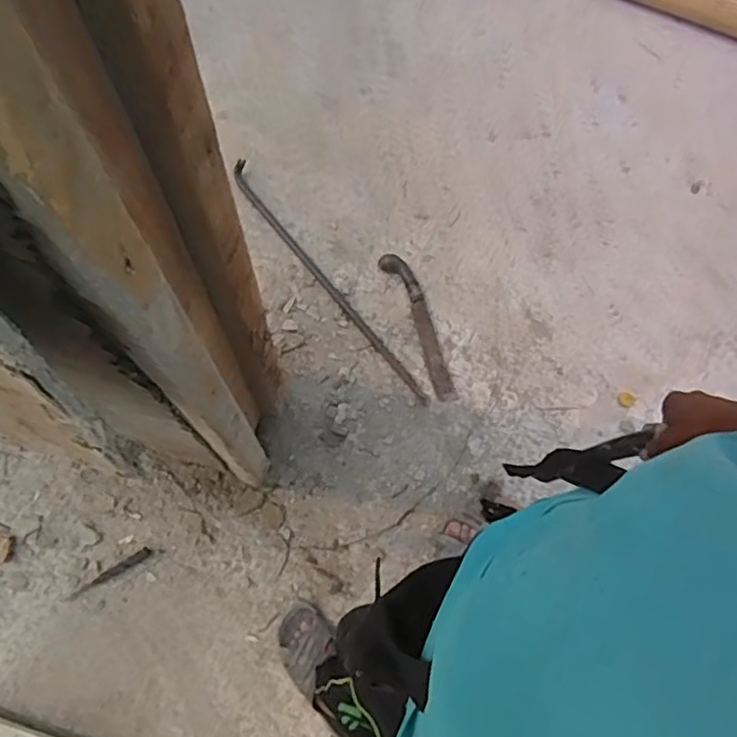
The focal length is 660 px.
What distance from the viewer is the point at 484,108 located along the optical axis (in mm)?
1778

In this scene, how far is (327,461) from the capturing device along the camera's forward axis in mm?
1460

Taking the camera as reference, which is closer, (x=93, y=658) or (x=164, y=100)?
(x=164, y=100)

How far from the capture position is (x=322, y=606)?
4.515ft

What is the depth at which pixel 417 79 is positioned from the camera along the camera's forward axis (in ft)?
5.880

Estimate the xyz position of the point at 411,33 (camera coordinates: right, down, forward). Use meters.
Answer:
(0.119, -0.935, 1.850)

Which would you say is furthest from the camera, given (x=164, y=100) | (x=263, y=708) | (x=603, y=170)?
(x=603, y=170)

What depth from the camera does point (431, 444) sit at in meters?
1.479

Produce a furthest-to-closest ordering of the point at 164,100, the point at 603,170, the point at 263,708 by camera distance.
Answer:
the point at 603,170 → the point at 263,708 → the point at 164,100

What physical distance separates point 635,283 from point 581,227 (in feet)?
0.635

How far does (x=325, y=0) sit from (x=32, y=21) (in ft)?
5.667

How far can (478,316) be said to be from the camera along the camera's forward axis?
1.590m

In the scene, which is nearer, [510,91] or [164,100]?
[164,100]

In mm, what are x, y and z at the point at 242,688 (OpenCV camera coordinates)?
(-254, 645, 1336)

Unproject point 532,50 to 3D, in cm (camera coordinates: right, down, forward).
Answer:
(45.8, -88.7, 184.7)

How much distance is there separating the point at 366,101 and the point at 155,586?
4.285 feet

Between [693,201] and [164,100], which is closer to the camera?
[164,100]

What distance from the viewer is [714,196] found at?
68.89 inches

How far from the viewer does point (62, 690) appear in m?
1.335

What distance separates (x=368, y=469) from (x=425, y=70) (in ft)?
3.630

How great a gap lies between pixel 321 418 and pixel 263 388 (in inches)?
8.53

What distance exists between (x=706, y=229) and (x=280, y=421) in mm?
1199

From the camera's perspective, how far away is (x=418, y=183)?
169.5cm
